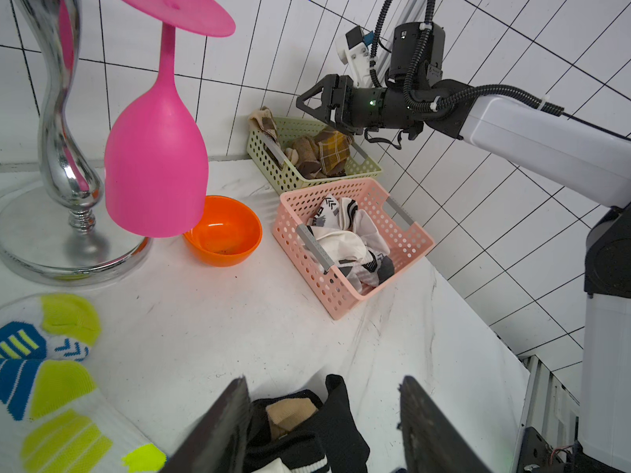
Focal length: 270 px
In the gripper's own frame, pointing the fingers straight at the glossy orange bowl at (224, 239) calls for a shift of 14 cm to the left and 10 cm down.
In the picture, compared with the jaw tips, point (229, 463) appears lower.
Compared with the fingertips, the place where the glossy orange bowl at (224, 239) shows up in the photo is higher.
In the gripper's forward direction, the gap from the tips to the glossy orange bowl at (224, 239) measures 31 cm.
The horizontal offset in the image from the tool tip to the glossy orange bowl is 14 cm to the left.
